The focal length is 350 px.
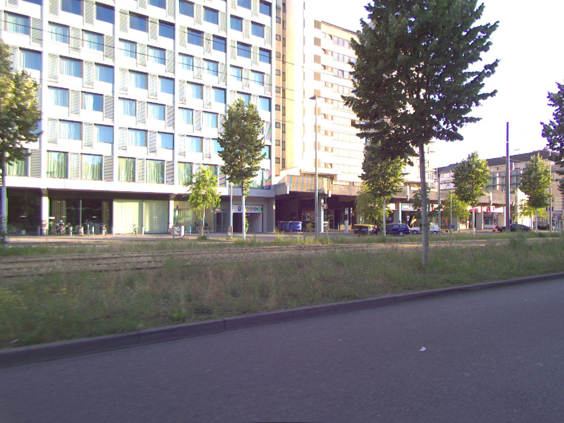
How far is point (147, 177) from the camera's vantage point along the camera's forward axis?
3579 centimetres

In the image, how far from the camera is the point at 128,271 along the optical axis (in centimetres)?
737

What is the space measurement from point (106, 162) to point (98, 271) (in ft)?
98.3

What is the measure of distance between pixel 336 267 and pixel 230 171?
10778mm

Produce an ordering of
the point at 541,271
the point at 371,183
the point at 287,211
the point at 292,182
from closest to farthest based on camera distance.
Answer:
the point at 541,271, the point at 371,183, the point at 292,182, the point at 287,211

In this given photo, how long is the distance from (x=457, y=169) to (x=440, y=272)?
77.3 ft

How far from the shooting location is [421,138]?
7921mm

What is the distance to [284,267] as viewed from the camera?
8.33m

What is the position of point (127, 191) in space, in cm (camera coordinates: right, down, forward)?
(-1619, -202, 3640)

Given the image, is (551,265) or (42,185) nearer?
(551,265)

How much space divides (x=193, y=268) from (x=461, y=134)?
6.66 metres

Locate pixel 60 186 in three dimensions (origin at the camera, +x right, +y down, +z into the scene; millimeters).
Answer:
(-20605, -2254, 32438)

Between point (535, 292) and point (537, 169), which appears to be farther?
point (537, 169)

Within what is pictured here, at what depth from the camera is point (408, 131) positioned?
8.64 m

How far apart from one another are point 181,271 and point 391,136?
20.0 feet

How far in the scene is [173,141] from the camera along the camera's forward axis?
36.6 metres

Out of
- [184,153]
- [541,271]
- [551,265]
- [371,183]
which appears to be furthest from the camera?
[184,153]

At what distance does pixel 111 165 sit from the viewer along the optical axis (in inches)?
1328

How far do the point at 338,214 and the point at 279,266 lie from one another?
47.3 m

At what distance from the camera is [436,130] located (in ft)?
27.1

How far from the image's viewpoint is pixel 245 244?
16.2m

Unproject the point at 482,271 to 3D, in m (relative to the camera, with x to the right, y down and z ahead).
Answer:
(4.71, 1.35, 8.13)

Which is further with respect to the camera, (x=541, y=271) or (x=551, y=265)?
(x=551, y=265)
